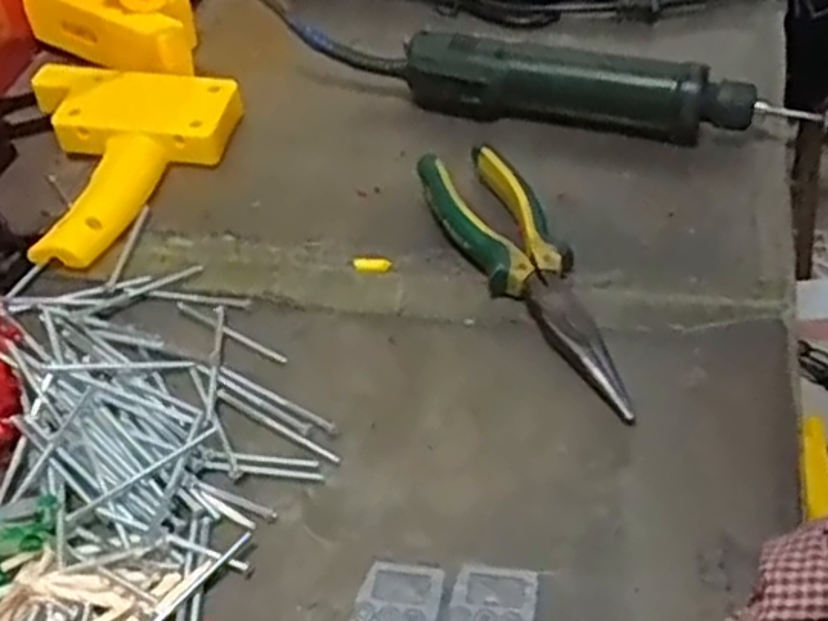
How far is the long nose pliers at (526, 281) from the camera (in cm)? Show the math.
Edge pixels: (423, 154), (635, 424)
Real size across the view ≈ 18.0 cm
Size in pixels = √((635 - 423)² + (424 - 154)²) = 343 px
Focal length ≈ 910 px
Distance from the camera = focal length × real size / size in pixels = 910 × 18.0 / 343 = 47.8 cm
